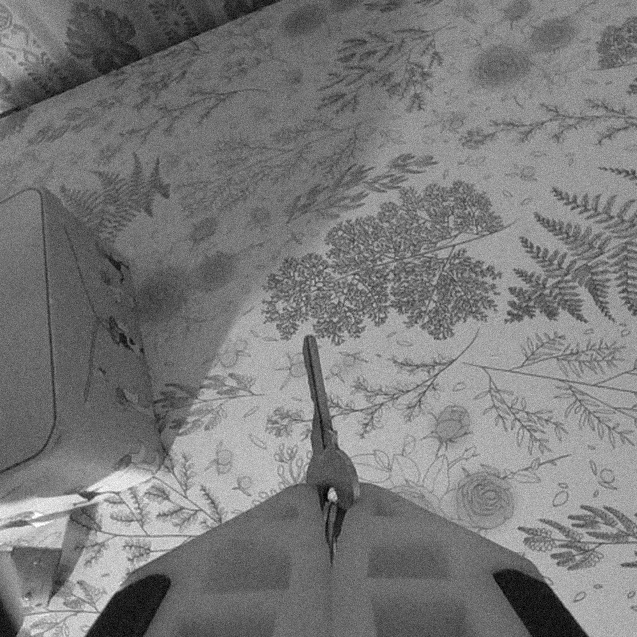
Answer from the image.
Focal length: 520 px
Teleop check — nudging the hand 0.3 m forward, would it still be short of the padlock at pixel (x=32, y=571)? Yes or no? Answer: no
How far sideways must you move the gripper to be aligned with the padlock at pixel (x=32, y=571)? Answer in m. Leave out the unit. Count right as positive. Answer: -0.16
